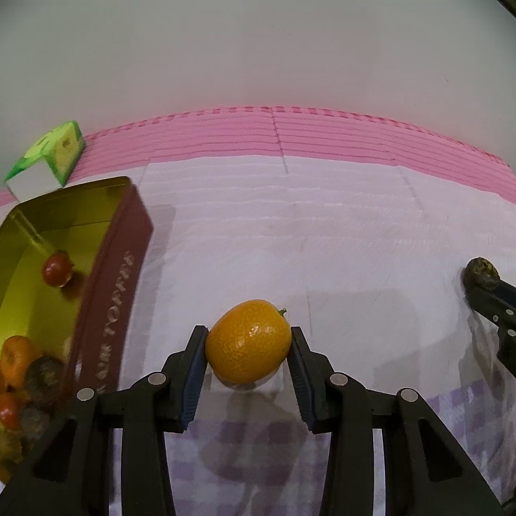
What's the grasp width for the orange fruit? Tell me briefly.
=> About 0.039 m across.
What's the camera's distance to the orange fruit? Tell me briefly.
=> Depth: 0.095 m.
